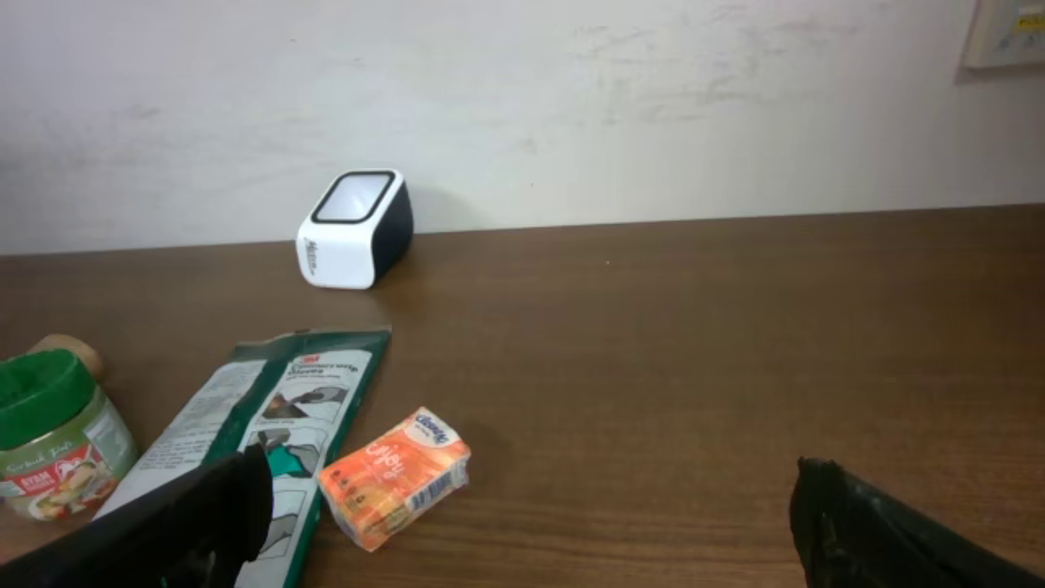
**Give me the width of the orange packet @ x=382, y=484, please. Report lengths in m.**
Around 0.047 metres across.

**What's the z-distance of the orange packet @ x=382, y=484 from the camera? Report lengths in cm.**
Close to 28.2 centimetres.

